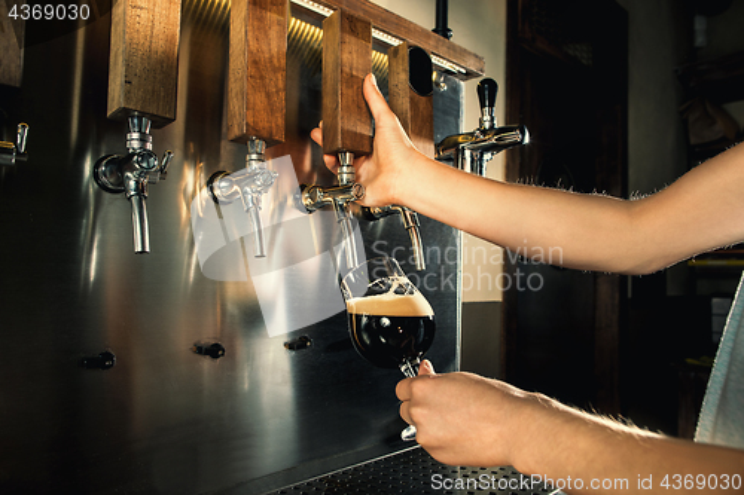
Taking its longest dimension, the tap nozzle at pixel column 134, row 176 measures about 0.13 m.
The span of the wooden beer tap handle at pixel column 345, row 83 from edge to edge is 0.04 m.
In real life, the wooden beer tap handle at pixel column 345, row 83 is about 0.16 m long.
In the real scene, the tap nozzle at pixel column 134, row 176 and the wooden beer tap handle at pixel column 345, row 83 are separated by 0.25 m, point to point.
